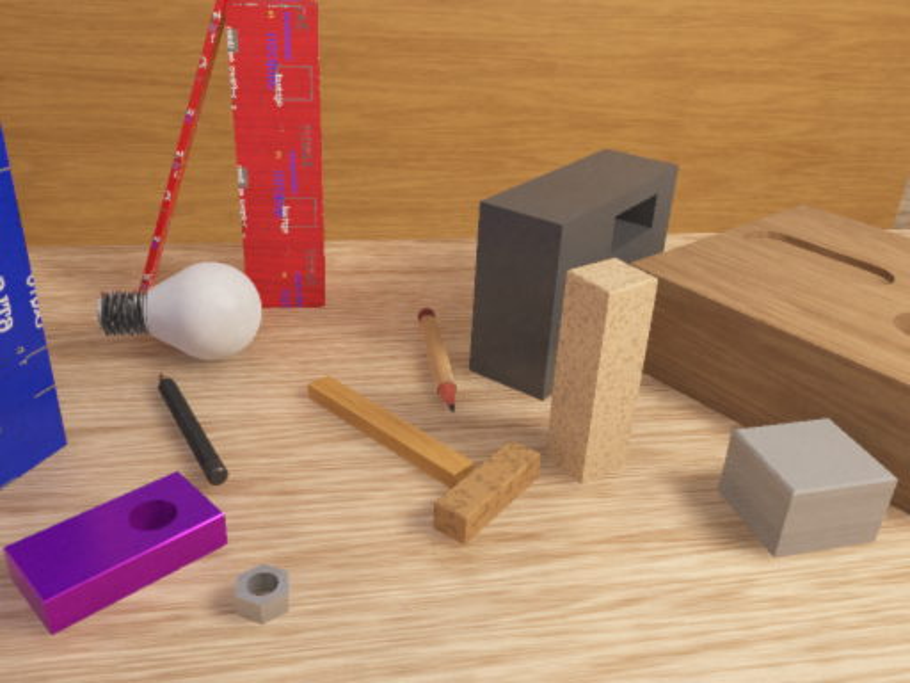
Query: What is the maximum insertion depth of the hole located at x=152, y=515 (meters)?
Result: about 0.012 metres
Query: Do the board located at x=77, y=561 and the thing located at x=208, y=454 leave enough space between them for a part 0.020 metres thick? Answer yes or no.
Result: no
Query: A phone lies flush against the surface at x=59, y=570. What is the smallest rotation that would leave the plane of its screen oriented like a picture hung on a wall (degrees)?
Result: about 90°
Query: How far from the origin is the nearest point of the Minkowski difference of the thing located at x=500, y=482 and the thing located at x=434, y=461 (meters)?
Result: about 0.008 metres
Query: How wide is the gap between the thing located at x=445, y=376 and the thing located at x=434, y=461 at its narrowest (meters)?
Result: about 0.027 metres
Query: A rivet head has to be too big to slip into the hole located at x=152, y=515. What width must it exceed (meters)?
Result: about 0.019 metres
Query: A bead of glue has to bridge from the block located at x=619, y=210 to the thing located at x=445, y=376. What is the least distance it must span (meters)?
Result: about 0.012 metres
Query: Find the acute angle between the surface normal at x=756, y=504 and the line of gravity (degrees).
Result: about 90°
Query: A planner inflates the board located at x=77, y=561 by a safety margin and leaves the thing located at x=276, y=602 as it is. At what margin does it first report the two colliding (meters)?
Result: about 0.028 metres
